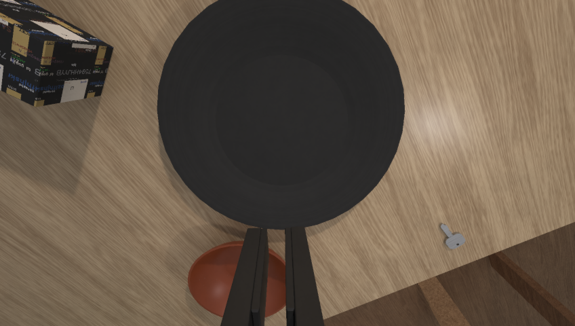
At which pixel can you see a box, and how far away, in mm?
(48,56), 181 mm

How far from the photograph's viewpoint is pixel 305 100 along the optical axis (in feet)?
0.864

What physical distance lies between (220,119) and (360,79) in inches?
6.34

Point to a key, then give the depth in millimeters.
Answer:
[452, 238], 344 millimeters

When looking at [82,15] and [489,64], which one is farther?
[489,64]

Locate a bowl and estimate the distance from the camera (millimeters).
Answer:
[220,276], 361 millimeters

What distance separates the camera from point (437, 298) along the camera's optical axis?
56.15 inches

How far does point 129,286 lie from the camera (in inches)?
14.89

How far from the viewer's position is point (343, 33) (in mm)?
227

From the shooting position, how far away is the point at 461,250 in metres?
0.358

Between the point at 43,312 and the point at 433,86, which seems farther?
the point at 43,312

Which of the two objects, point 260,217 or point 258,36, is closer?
point 258,36

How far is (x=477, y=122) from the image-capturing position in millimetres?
280

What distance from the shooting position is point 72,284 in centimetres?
37.5

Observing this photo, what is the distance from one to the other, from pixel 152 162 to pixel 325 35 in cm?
25.0

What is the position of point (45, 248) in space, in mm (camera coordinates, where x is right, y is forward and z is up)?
(-356, 345, -125)

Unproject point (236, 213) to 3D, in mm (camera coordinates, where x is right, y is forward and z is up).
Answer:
(-66, 302, -65)

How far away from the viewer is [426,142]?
289mm

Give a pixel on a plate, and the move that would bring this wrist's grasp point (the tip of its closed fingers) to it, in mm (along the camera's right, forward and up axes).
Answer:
(281, 109), offset (-3, 170, 93)

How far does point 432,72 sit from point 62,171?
0.461 meters

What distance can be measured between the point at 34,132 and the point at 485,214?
1.950 feet
